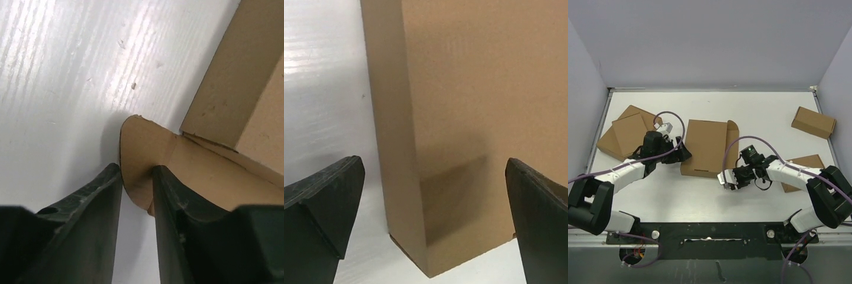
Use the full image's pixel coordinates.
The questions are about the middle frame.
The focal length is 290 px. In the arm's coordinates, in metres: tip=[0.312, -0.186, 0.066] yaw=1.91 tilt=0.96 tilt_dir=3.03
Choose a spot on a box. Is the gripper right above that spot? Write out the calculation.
Box: pixel (498, 61)
Going straight down, the gripper lands at: (431, 160)
Error right in the picture ≈ 0.043 m
Error up in the picture ≈ 0.056 m
Picture right, in the arm's axes = (cos(yaw), sin(yaw)) = (cos(1.91), sin(1.91)) = (-0.333, 0.943)
Picture up, in the arm's axes = (-sin(yaw), cos(yaw)) = (-0.943, -0.333)
Move = error right × picture right + error up × picture up = 0.043 × (-0.333, 0.943) + 0.056 × (-0.943, -0.333) = (-0.067, 0.022) m
Target = tip + move = (0.312, -0.186) + (-0.067, 0.022) = (0.245, -0.164) m
Length of the move = √((-0.067)² + 0.022²) = 0.071 m
Lined up (within 0.02 m)? 0.071 ≥ 0.02, so no
